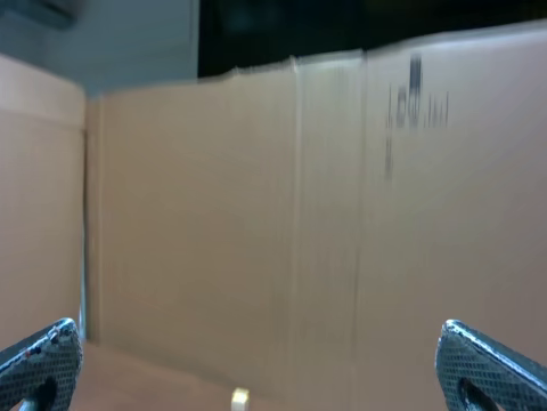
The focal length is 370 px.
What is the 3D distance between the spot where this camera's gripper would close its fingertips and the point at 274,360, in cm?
81.8

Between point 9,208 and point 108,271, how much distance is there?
31.6 centimetres

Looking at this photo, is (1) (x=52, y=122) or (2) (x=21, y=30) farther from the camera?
(2) (x=21, y=30)

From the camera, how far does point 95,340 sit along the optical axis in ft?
3.70

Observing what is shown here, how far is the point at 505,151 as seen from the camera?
64.5 centimetres

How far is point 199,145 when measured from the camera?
0.92 meters

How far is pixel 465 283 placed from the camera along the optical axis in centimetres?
67.7

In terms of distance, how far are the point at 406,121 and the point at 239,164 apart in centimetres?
37.2

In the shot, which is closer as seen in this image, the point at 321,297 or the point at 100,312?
the point at 321,297

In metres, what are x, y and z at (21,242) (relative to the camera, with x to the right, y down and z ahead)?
(-0.699, 0.103, 0.985)

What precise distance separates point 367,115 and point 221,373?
696mm

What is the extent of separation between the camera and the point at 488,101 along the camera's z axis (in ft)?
2.15

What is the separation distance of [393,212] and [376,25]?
1.86 m

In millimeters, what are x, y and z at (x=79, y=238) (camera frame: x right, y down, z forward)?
(-619, 103, 1147)

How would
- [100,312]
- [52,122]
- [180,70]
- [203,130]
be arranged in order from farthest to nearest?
[180,70] → [100,312] → [52,122] → [203,130]

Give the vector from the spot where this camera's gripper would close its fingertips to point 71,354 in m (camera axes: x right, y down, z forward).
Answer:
(-0.046, 0.002, -0.006)

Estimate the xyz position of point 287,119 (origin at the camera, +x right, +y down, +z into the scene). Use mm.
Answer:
(31, -189, 812)

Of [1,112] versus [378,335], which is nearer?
[378,335]

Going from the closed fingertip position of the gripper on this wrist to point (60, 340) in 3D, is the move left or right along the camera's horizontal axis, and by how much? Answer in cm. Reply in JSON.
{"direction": "left", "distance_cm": 4.5}

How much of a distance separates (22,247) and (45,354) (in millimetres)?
1122

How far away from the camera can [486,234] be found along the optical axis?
66.2cm

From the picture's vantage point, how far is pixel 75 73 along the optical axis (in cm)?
296.6

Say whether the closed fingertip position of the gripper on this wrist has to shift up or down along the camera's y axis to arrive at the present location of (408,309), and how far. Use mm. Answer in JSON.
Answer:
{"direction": "down", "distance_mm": 166}

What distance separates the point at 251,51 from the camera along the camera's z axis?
8.298 ft

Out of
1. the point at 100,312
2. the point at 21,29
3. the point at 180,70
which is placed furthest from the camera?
the point at 21,29

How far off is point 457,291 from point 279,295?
0.36 meters

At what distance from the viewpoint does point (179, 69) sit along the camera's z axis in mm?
2533
